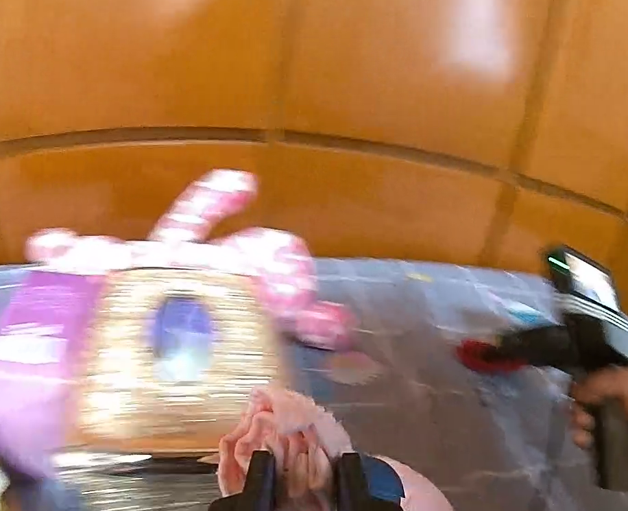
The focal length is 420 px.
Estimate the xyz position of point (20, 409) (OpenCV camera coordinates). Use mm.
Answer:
(-175, 81, 193)

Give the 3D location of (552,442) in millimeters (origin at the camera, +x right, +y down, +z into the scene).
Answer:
(233, 165, 327)

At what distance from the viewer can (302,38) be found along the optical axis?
0.463m

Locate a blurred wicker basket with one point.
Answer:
[176,354]

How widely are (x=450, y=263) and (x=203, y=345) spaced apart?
0.525m

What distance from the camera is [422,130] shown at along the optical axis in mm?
550

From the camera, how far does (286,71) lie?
0.478 metres

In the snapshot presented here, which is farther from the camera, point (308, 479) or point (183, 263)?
point (183, 263)

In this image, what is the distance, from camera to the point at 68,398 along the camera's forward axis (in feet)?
0.660

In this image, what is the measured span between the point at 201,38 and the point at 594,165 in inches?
26.09

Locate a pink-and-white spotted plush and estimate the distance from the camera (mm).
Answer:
[190,217], 354 mm

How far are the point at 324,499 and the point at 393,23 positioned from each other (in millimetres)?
528

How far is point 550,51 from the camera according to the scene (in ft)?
1.708

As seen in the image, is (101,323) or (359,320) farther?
(359,320)

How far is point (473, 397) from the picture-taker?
1.212 feet

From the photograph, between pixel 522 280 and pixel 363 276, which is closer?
pixel 363 276

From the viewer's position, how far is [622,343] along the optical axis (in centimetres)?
25.2

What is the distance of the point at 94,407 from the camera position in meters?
0.171

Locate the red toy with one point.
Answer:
[478, 354]

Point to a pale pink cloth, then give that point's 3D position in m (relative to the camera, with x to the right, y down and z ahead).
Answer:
(301,431), at (-0.004, 0.052, 0.118)

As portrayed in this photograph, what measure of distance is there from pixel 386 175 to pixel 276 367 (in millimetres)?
407
